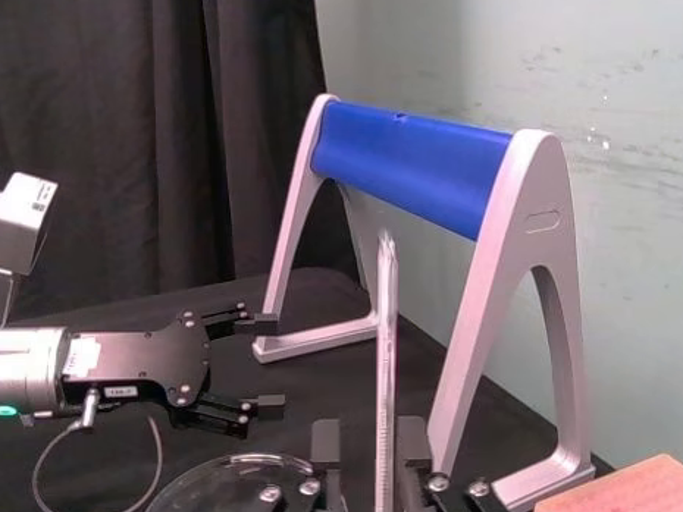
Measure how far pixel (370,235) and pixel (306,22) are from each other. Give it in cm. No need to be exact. 56 centimetres.
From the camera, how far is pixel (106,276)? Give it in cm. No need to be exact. 124 centimetres.
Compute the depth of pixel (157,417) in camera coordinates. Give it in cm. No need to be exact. 53 centimetres.
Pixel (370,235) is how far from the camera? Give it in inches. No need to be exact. 25 inches.
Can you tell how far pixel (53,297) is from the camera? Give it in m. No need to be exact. 1.27 metres.
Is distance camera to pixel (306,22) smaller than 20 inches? No.
